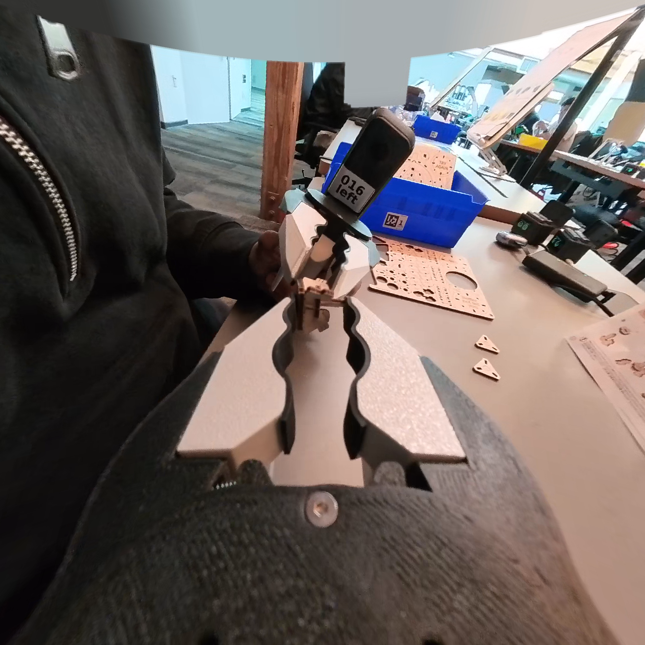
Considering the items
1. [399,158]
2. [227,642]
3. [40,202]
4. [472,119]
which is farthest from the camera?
[472,119]

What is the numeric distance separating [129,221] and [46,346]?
9.4cm

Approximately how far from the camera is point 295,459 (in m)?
0.201

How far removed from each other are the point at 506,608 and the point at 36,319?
21.3 centimetres

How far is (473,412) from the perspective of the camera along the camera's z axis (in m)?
0.073

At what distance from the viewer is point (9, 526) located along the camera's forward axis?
140mm

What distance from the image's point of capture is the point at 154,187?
226 mm

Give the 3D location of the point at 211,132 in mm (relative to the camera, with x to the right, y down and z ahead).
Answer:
(-1532, -2635, 3746)

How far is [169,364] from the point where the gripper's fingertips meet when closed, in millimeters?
159

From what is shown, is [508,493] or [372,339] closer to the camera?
[508,493]

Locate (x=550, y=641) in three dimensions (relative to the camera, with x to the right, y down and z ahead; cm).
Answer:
(3.1, 4.3, 3.7)

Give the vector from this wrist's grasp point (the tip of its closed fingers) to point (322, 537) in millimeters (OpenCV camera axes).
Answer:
(0, 51, -106)

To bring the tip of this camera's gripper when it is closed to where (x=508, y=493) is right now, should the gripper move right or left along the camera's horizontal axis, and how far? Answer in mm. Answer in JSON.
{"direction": "right", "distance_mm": 39}

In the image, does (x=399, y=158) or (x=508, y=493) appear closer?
(x=508, y=493)

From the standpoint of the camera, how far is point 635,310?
1.114ft

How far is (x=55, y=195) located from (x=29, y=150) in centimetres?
1.9

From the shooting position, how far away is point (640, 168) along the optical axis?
69.40 inches

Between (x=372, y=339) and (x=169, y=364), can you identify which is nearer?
(x=372, y=339)

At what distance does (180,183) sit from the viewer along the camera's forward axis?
2271 mm

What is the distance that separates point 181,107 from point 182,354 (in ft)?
15.202

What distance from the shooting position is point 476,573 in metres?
0.043

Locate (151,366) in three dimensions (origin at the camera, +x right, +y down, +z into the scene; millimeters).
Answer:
(-136, 35, 216)

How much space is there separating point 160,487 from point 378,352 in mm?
69

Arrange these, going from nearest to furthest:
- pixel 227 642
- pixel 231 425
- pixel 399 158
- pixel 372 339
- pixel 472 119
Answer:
pixel 227 642 < pixel 231 425 < pixel 372 339 < pixel 399 158 < pixel 472 119

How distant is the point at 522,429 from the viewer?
26.0cm

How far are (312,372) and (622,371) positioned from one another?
363mm

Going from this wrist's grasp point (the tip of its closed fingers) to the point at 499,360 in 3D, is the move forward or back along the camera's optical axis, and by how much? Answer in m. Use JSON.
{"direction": "forward", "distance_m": 0.173}
